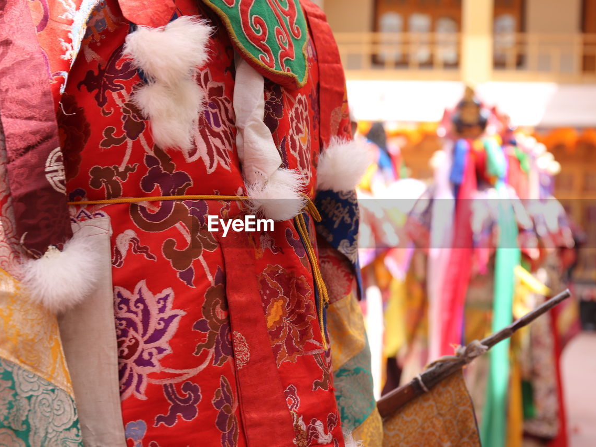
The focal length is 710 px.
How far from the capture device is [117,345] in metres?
0.77

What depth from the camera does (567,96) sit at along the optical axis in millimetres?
9215

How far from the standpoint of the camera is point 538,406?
2.89 m

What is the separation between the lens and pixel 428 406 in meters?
1.18

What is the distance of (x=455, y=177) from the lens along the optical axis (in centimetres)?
288

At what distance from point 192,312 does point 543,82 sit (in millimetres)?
9627

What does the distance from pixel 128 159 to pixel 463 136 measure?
257cm

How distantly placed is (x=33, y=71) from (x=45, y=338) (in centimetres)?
28

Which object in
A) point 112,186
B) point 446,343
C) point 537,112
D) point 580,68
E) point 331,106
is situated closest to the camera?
point 112,186

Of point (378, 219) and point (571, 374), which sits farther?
point (571, 374)

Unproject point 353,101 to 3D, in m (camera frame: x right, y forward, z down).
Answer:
(0.75, 9.57, -1.65)

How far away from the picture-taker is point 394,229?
10.0ft

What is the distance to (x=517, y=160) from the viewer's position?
10.3 feet

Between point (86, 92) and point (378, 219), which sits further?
point (378, 219)

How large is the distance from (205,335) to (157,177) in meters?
0.19

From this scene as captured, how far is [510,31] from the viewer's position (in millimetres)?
11308

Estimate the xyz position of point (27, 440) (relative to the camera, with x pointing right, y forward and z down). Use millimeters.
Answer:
(-279, 729, 223)

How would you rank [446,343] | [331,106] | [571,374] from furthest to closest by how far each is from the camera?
[571,374]
[446,343]
[331,106]

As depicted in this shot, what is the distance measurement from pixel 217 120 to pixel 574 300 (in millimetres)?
3064

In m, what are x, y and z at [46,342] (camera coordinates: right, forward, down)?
(-0.26, 0.74, 0.12)

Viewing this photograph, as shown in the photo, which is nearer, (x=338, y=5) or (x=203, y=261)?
(x=203, y=261)

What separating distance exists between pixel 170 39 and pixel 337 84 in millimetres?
390

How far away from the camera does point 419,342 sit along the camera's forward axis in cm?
300
